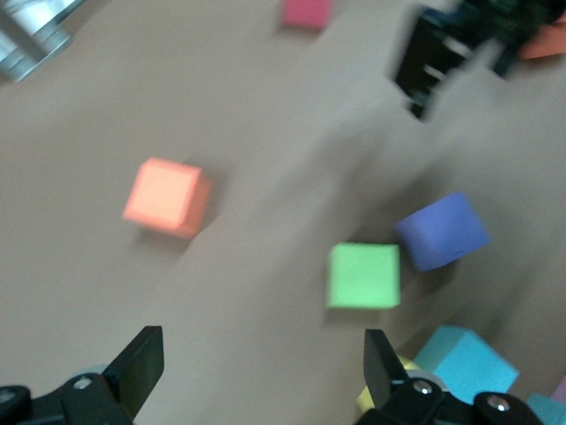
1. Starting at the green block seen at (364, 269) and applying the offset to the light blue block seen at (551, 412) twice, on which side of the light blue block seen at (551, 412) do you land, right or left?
Right
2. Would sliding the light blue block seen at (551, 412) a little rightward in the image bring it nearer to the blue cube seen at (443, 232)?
No
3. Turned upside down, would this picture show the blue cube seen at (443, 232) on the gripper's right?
No
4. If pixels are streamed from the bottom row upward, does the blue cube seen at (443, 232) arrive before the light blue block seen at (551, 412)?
No
